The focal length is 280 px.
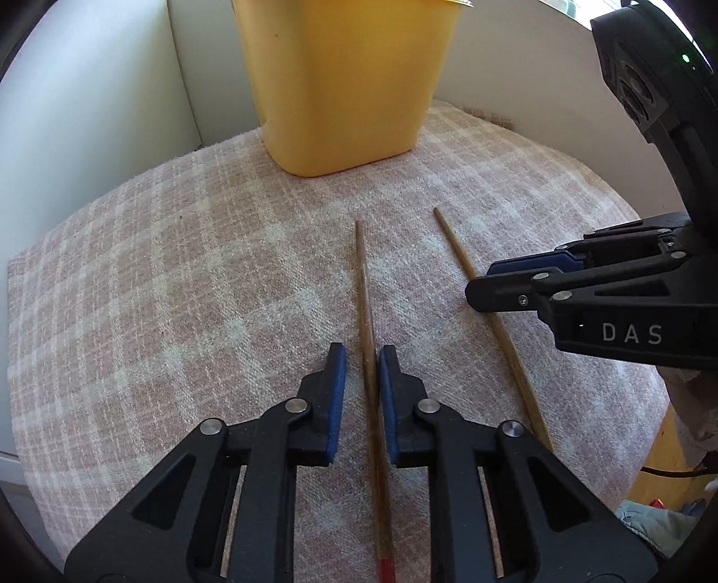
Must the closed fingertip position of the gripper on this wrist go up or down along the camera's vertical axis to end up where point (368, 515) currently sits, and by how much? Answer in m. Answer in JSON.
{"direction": "down", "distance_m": 0.066}

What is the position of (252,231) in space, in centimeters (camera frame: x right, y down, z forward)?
(-6.4, -3.1, 15.5)

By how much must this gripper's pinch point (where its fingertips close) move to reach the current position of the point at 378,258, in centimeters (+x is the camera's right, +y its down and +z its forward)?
(1.0, -4.8, 2.1)

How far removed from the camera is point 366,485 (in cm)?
9.6

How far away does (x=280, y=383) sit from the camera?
115 millimetres

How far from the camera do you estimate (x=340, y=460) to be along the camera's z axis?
10.1 cm

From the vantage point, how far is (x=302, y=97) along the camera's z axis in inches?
4.84

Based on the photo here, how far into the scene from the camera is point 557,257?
0.114m

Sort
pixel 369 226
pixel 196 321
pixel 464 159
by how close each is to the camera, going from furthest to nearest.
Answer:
pixel 464 159 > pixel 369 226 > pixel 196 321

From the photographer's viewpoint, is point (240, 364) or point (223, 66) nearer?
point (240, 364)

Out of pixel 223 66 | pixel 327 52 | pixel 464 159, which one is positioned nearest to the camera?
pixel 327 52

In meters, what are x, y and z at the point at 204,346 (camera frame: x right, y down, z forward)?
(-0.077, 0.031, 0.120)

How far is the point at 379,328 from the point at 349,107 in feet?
0.411

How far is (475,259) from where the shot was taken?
0.156 meters

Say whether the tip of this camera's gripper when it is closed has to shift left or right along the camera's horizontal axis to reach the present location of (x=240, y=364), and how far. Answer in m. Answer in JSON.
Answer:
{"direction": "left", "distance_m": 0.056}

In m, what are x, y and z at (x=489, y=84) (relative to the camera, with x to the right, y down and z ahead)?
(0.168, -0.257, 0.259)

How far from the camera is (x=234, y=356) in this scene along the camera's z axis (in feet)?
0.392

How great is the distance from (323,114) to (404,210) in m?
0.078

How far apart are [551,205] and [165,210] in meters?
0.305

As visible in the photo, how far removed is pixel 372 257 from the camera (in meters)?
0.152

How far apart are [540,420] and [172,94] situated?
58.2 centimetres

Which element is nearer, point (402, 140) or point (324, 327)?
point (324, 327)

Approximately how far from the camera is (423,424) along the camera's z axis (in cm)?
7.1

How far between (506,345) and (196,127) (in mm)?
566

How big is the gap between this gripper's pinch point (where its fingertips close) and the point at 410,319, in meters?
0.031

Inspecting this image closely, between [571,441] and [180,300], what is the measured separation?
23.5cm

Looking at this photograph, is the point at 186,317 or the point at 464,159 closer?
the point at 186,317
